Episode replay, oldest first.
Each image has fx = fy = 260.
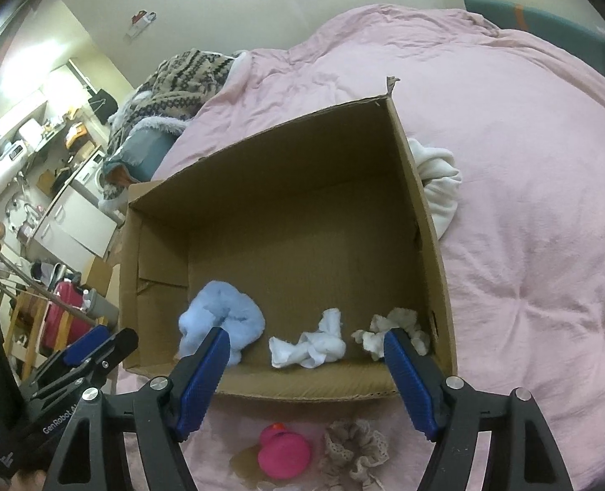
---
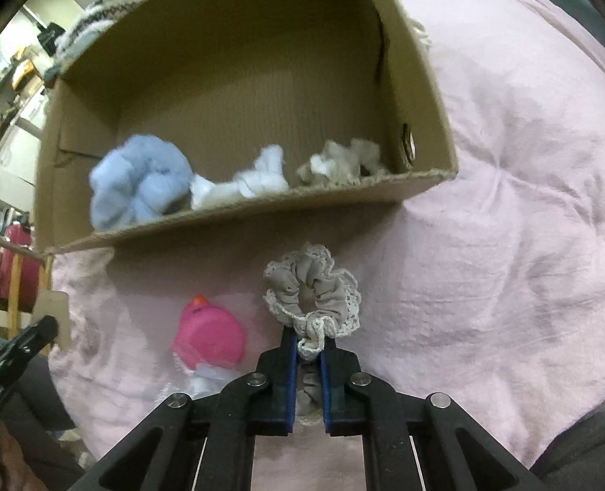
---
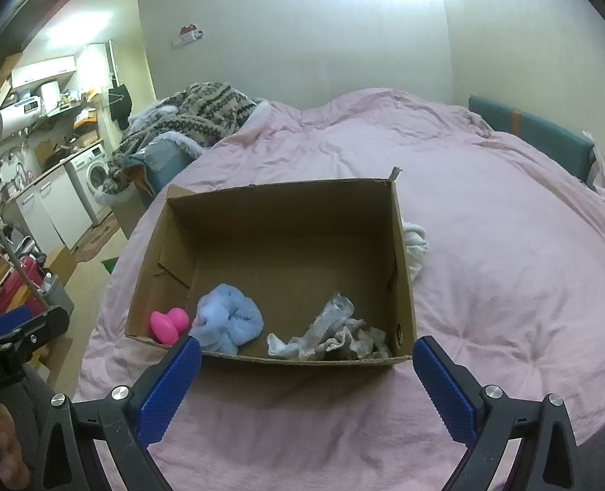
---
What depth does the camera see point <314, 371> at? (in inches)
9.9in
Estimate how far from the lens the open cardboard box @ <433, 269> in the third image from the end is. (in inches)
5.0in
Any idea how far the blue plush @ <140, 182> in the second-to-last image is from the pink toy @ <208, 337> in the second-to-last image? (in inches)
5.3in
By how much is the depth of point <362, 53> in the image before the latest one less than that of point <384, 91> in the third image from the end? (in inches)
12.1in
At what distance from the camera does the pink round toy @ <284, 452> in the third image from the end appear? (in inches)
5.9in
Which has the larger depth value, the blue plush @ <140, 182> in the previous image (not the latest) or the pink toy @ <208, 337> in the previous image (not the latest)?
The blue plush
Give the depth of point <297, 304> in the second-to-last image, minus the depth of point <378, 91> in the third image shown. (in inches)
-45.2in
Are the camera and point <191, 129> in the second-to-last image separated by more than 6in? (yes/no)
Yes
